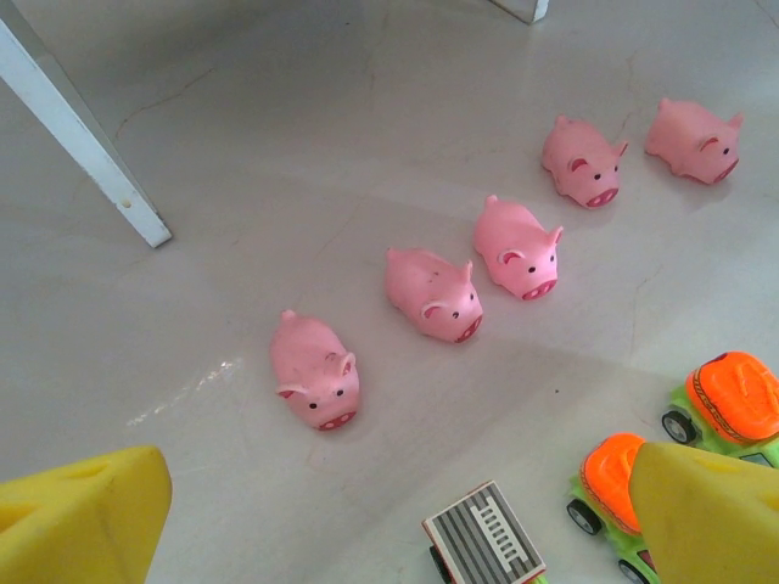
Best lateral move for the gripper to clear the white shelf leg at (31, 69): right.
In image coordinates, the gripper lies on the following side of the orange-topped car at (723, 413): left.
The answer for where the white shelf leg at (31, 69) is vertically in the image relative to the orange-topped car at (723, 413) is up.
